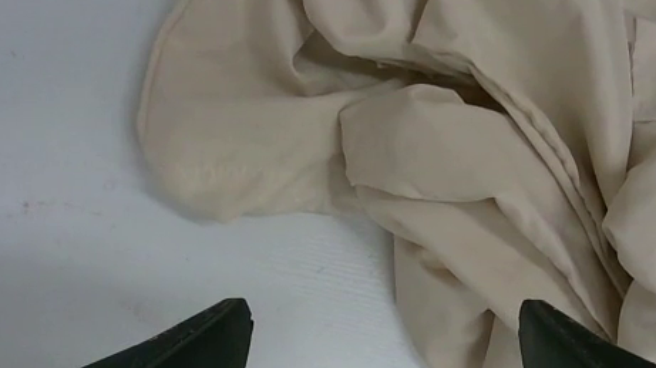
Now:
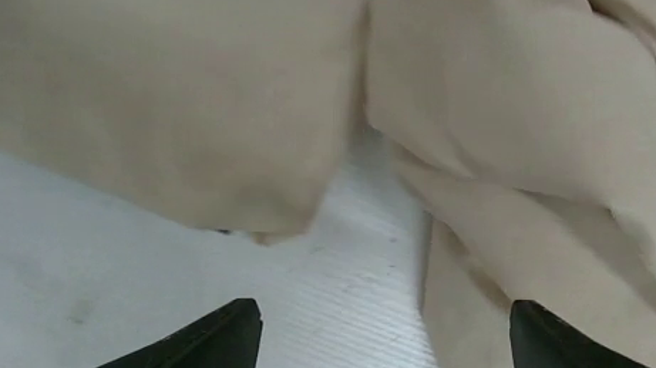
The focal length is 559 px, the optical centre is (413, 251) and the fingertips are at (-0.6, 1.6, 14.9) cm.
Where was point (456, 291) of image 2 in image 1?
[415, 277]
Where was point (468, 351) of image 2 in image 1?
[429, 318]
